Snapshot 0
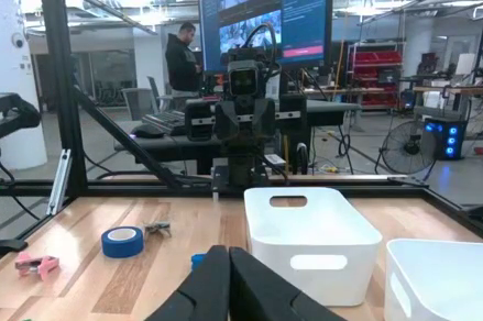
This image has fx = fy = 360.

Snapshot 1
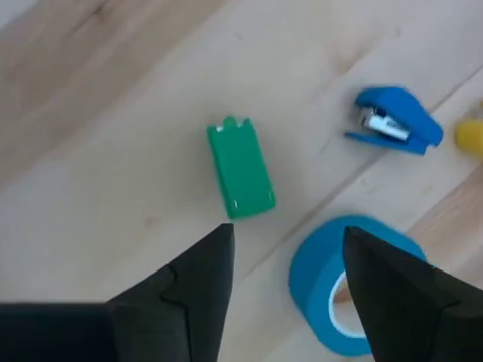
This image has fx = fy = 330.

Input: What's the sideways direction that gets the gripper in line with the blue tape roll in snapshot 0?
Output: left
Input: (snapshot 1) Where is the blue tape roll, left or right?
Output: right
